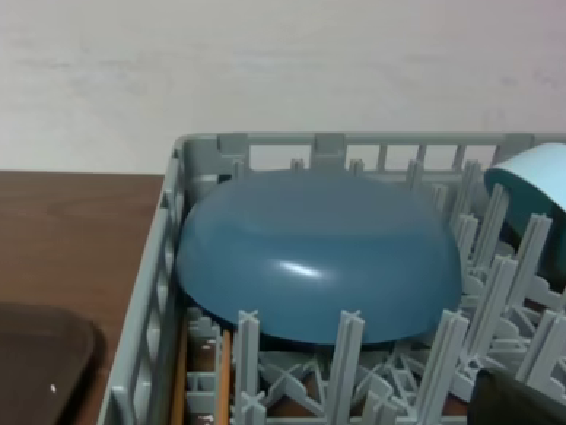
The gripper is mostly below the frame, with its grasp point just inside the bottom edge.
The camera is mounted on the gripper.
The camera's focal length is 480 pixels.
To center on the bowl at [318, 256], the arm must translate right.
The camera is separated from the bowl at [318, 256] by two hundred sixty-two millimetres.
